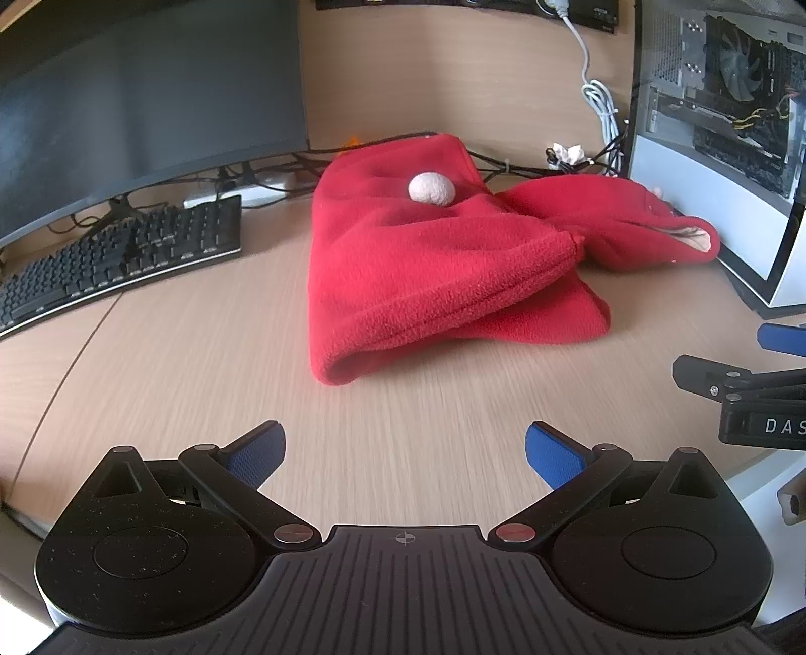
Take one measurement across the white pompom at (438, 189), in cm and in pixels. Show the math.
True size ≈ 4.5 cm
Endpoints: (408, 184), (456, 192)
Size in the image = √((456 − 408)² + (192 − 184)²) = 49 px
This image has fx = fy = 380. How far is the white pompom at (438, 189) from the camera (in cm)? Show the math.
Distance from the camera = focal length × true size ÷ size in the image = 380 × 4.5 ÷ 49 = 34.9 cm
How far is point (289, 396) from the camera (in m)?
0.227
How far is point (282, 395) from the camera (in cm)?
22.7
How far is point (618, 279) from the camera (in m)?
0.324
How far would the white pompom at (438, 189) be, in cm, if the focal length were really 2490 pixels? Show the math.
Distance from the camera = focal length × true size ÷ size in the image = 2490 × 4.5 ÷ 49 = 228.7 cm
